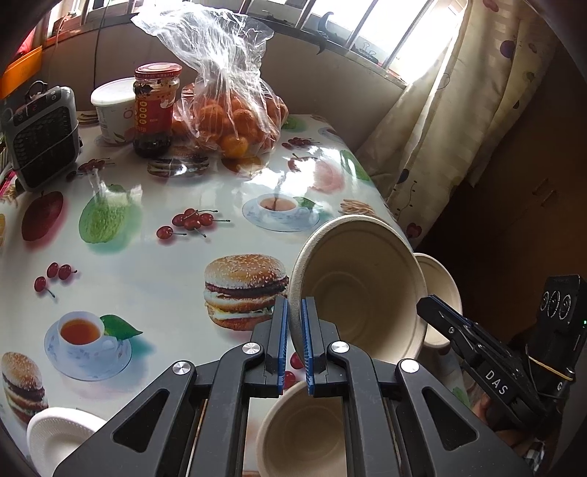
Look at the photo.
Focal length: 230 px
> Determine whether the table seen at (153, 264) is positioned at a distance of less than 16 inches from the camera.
yes
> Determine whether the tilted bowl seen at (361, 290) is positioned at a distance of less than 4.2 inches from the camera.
no
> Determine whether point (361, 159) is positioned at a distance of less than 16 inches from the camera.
no
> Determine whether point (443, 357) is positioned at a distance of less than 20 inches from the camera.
yes
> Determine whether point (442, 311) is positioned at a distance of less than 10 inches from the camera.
yes
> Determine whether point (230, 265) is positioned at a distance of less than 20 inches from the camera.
yes
